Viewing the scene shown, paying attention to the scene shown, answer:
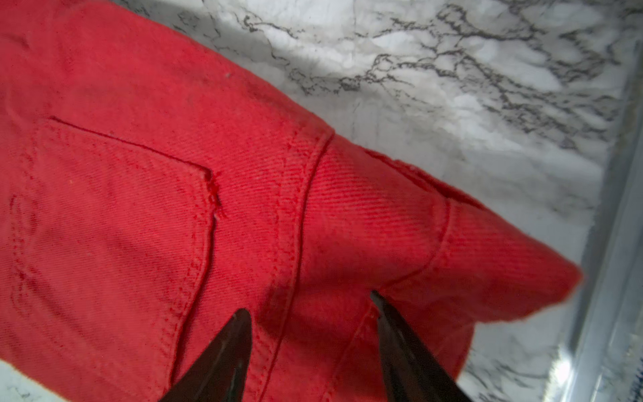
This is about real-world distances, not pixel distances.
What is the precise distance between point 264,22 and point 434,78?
0.286 ft

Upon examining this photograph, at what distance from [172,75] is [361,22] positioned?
0.296ft

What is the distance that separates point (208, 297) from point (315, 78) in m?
0.110

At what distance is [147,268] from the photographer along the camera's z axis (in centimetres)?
10.9

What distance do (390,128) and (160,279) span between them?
0.128m

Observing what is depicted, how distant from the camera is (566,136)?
0.092 m

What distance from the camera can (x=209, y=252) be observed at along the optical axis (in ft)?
0.339

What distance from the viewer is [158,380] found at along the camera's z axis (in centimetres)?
11.3

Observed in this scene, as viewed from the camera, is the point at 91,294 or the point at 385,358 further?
the point at 91,294

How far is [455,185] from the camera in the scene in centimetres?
10.1

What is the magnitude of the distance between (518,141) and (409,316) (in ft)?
0.270

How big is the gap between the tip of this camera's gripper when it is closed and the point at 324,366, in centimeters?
1.9

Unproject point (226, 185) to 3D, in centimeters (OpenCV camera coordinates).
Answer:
(-3.8, -0.4, 9.7)

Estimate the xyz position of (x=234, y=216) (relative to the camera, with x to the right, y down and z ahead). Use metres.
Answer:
(-0.034, 0.009, 0.099)

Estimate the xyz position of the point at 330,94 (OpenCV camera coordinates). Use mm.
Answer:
(8, -46, 110)

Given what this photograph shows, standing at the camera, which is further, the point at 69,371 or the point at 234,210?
the point at 69,371

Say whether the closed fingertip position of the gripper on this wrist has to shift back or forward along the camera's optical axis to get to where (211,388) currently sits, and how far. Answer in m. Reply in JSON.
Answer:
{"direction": "back", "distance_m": 0.036}

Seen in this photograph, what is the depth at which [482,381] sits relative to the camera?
0.102m

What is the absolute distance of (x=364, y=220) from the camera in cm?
8.1

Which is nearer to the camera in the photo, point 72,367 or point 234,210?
point 234,210

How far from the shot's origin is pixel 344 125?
10.9 centimetres

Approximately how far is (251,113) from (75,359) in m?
0.157

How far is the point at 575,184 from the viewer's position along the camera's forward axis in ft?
0.302

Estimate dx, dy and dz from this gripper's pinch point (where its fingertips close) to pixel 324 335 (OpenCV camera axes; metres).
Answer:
(0.004, 0.005, 0.001)

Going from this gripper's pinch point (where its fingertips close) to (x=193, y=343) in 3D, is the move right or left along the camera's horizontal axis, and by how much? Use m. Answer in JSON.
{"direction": "left", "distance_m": 0.059}
